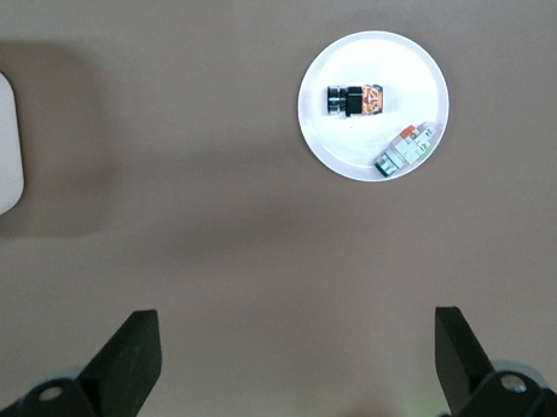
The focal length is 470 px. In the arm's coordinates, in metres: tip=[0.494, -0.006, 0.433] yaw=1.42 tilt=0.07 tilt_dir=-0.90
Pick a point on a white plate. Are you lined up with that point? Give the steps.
White plate: at (347, 144)
Spot straight below the gripper: (330, 137)
Offset right in the picture ≈ 0.021 m
Offset up in the picture ≈ -0.009 m
Picture right, in the arm's axes = (cos(yaw), sin(yaw)) = (cos(1.42), sin(1.42)) = (0.150, 0.989)
Picture up, in the arm's axes = (-sin(yaw), cos(yaw)) = (-0.989, 0.150)
Move = offset right * picture right + offset up * picture up = 0.021 * (0.150, 0.989) + (-0.009) * (-0.989, 0.150) = (0.012, 0.019) m
Goal = tip + move = (0.494, -0.006) + (0.012, 0.019) = (0.506, 0.013) m
Length of the move = sqrt(0.012^2 + 0.019^2) = 0.022 m
Lined up (within 0.02 m)? 0.022 >= 0.02, so no
